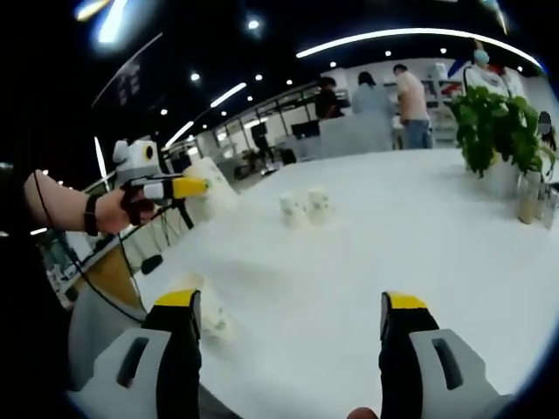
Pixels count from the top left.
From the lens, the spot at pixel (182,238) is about 65.4 centimeters away.
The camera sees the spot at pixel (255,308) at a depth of 27.1 centimeters.
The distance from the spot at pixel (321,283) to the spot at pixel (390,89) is 516.7 centimeters.
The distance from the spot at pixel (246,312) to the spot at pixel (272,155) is 547.7 centimeters.
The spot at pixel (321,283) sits 28.4 centimeters from the camera.
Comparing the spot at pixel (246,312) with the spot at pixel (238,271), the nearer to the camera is the spot at pixel (246,312).
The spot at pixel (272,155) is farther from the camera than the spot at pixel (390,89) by 198.8 centimeters.
